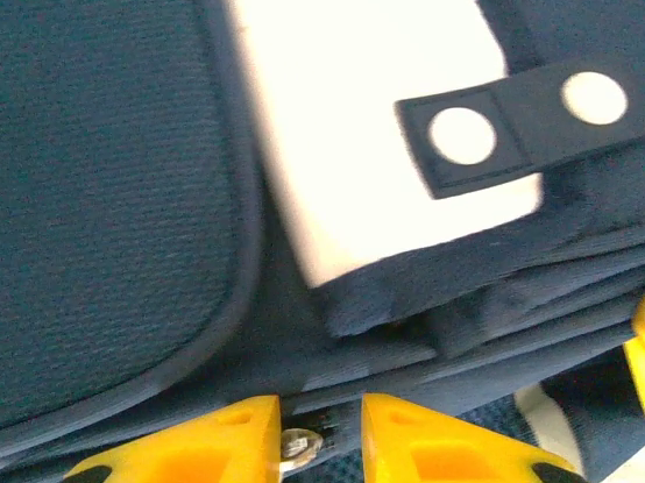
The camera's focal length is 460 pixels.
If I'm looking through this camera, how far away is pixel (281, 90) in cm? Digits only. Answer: 9.2
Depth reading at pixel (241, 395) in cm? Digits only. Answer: 8.8
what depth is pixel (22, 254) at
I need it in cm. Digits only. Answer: 7.9
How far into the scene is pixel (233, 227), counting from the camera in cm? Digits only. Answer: 8.6
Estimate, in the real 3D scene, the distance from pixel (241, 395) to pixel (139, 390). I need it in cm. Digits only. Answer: 2.0
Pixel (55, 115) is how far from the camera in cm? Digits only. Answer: 8.4
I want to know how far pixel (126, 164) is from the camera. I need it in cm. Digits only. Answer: 8.4
